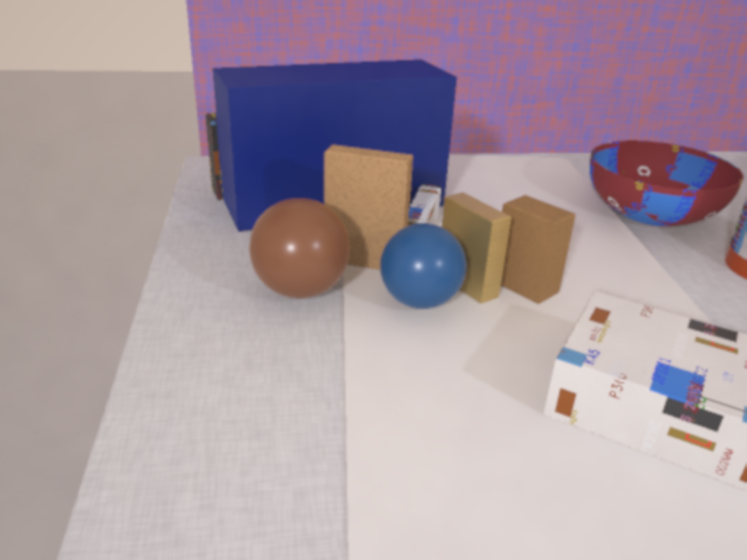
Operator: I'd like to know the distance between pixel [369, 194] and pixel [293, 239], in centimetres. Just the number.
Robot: 7.8
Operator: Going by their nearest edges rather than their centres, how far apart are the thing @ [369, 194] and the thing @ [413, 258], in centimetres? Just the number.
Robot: 1.2
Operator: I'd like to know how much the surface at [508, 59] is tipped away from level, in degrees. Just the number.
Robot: 90
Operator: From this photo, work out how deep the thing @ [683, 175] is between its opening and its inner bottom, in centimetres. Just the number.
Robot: 4.2
